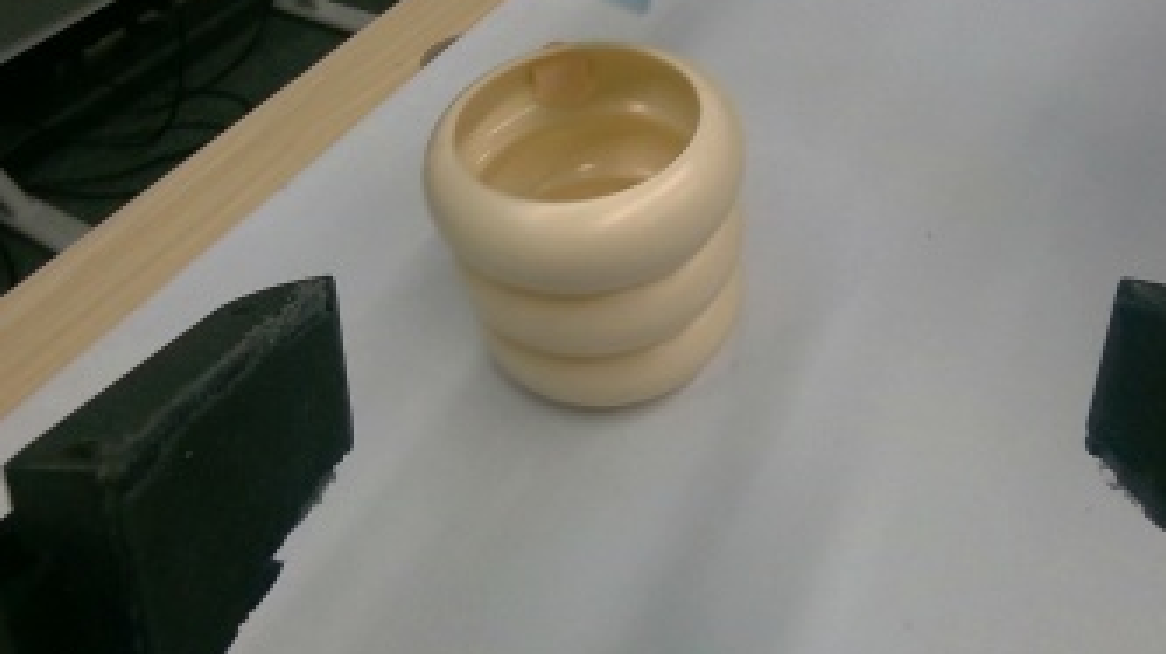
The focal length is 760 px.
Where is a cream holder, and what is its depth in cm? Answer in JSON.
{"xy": [586, 141], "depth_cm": 29.0}
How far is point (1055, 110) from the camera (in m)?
0.374
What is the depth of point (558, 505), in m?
0.259
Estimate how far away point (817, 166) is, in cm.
36.0
